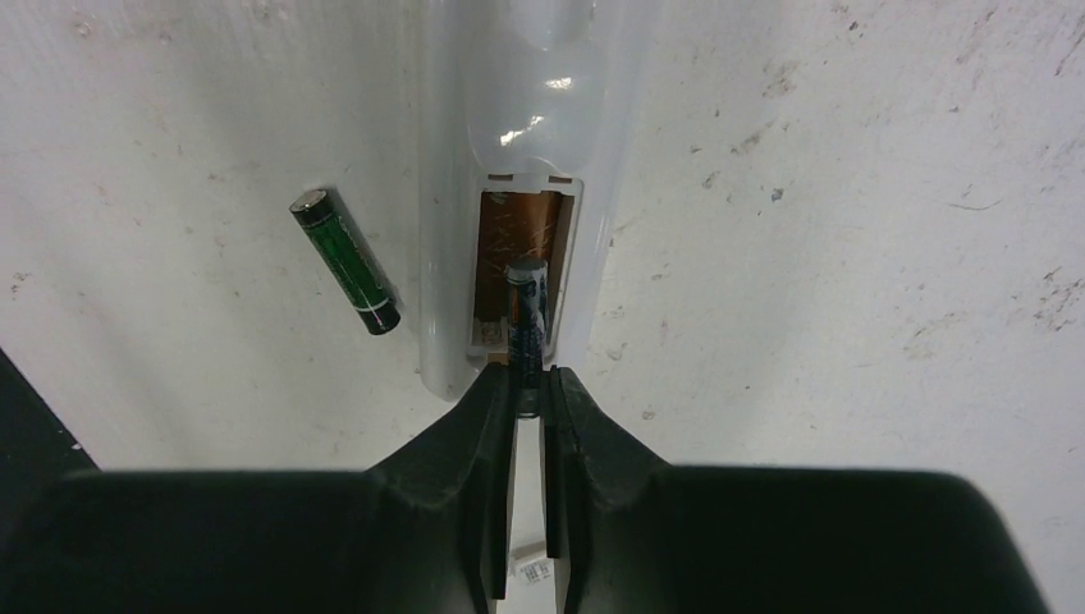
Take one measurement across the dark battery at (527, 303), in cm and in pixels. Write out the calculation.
Actual size ≈ 3.3 cm
Endpoints: (526, 257), (529, 389)
Apparent size = √((529 − 526)² + (389 − 257)²) = 132 px
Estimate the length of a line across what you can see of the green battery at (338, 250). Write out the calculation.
Actual size ≈ 4.3 cm
Endpoints: (304, 195), (388, 331)
Apparent size = √((388 − 304)² + (331 − 195)²) = 160 px
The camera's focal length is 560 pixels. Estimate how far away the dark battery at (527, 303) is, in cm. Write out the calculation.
Distance from the camera = focal length × actual size / apparent size = 560 × 3.3 / 132 = 14.0 cm
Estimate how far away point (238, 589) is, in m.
0.029
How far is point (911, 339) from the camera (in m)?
0.209
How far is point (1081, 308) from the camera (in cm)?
21.3
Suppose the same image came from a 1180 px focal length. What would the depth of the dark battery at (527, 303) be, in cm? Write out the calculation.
Distance from the camera = focal length × actual size / apparent size = 1180 × 3.3 / 132 = 29.5 cm
